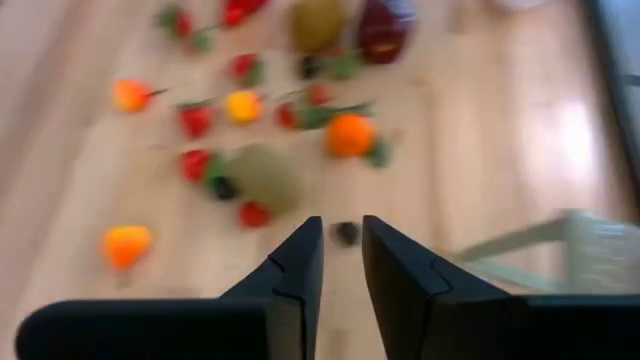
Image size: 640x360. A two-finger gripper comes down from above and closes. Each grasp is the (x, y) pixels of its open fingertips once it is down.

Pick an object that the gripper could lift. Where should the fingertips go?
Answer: [[325, 114], [369, 172]]

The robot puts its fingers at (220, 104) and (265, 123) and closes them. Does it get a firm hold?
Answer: Yes

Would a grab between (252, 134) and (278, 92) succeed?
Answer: No

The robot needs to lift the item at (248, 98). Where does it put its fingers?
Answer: [[222, 103], [264, 121]]

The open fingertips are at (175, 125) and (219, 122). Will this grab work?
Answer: Yes

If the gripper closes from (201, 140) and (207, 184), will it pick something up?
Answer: No

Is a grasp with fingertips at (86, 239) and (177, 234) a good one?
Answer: Yes

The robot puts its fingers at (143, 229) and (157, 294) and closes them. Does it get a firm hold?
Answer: No

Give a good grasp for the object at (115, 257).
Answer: [[115, 281], [149, 216]]

